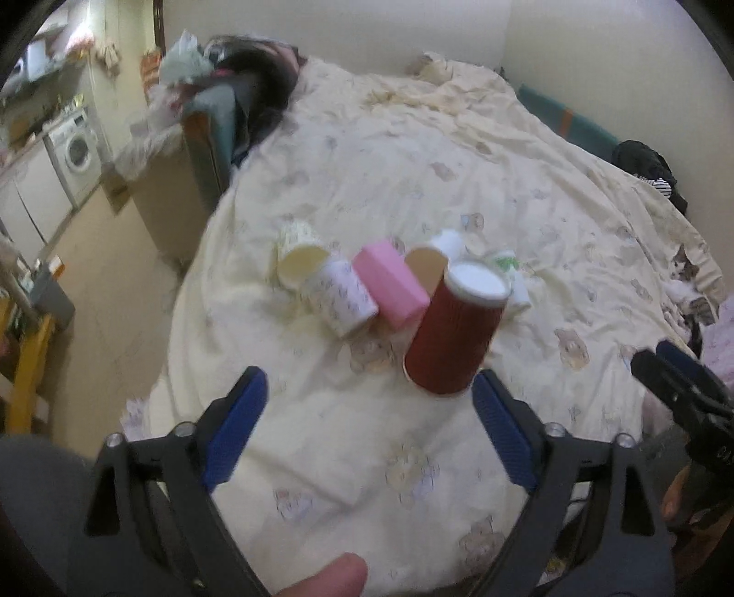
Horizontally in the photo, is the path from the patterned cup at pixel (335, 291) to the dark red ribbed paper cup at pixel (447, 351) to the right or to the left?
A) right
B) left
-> A) right
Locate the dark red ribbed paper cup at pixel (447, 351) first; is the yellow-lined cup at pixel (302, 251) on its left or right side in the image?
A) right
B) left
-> B) left
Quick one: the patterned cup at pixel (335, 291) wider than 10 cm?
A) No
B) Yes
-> A) No
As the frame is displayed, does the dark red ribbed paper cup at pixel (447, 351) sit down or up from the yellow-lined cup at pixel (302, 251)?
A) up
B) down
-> B) down
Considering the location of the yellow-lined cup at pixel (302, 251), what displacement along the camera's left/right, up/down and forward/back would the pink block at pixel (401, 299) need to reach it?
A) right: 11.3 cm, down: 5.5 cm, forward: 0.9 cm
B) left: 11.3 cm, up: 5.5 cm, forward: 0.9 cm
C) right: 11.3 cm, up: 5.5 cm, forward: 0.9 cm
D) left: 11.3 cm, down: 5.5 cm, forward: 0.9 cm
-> B) left: 11.3 cm, up: 5.5 cm, forward: 0.9 cm
